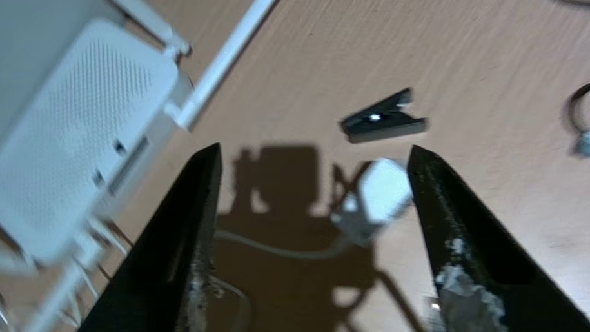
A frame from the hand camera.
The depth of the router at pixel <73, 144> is 15 in.
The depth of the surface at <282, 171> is 14 in.
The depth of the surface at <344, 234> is 13 in.
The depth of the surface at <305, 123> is 14 in.
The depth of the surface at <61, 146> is 15 in.
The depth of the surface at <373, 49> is 14 in.
